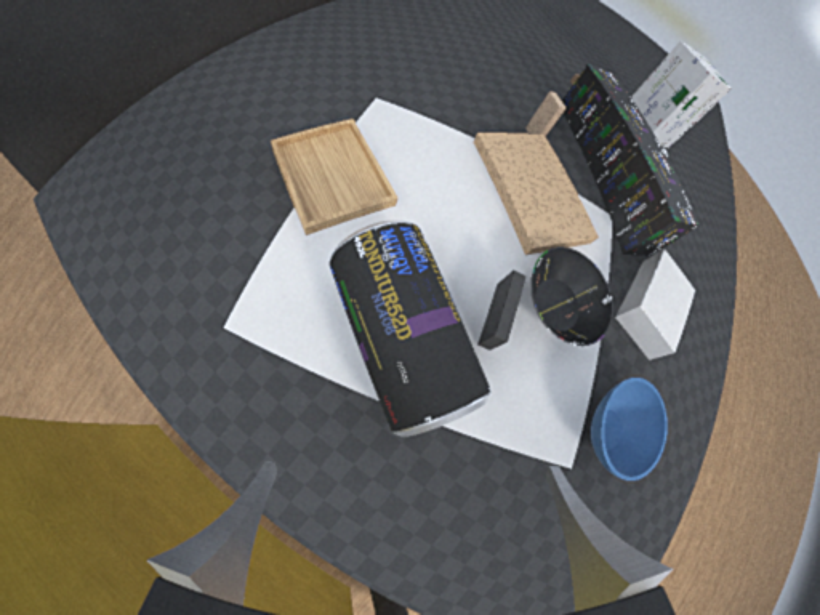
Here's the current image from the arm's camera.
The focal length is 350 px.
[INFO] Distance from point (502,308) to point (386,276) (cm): 9.3
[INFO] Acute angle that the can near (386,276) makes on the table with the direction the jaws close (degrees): 67
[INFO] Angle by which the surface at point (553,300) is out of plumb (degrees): 90
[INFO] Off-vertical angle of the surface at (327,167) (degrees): 90
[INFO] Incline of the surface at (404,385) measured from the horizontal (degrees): 40
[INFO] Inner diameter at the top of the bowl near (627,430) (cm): 7.8
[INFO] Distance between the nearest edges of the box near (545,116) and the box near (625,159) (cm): 6.7
